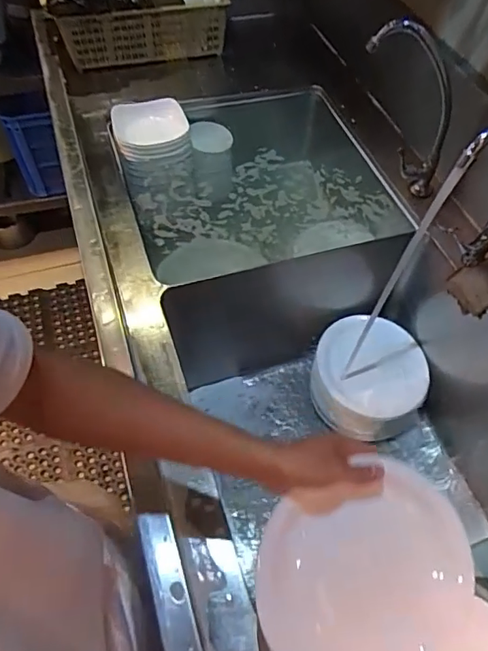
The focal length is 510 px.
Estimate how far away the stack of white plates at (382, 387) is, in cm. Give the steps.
Edge pixels: (368, 315), (369, 442)
Actual span ≈ 26.8 cm
Span in pixels = √((369 - 368)² + (442 - 315)²) = 127 px
Depth = focal length × actual span / span in pixels = 510 × 26.8 / 127 = 107.6 cm
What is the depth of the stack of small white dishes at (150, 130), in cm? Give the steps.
Edge pixels: (111, 128), (190, 128)
Actual span ≈ 16.8 cm
Span in pixels = 190 - 111 = 79 px
Depth = focal length × actual span / span in pixels = 510 × 16.8 / 79 = 108.5 cm
